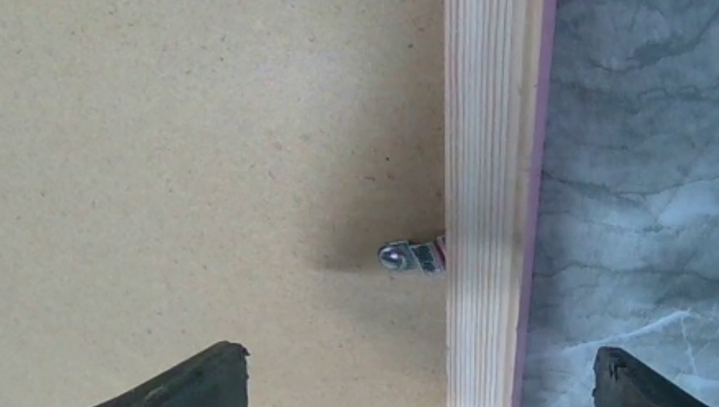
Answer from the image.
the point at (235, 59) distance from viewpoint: 0.157m
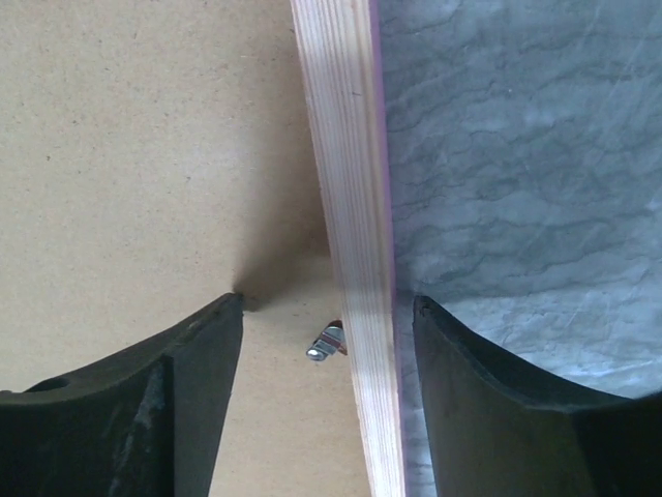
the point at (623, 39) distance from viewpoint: 0.096m
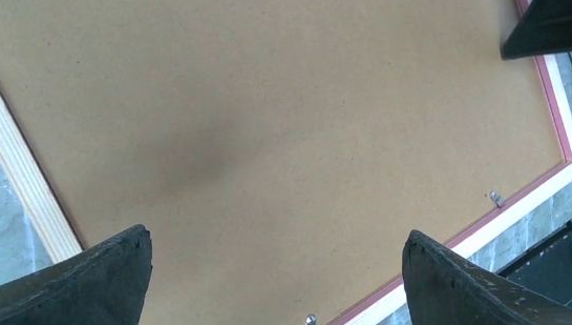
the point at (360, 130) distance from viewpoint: 0.348m
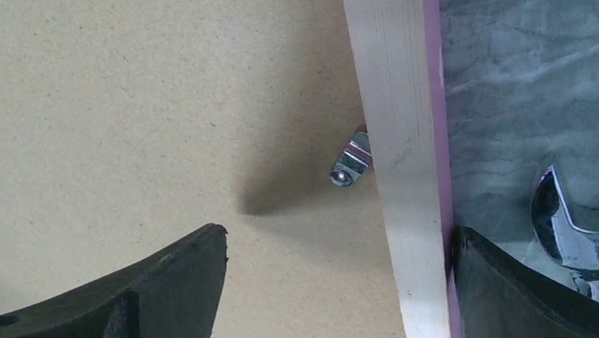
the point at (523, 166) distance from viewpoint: 0.124m
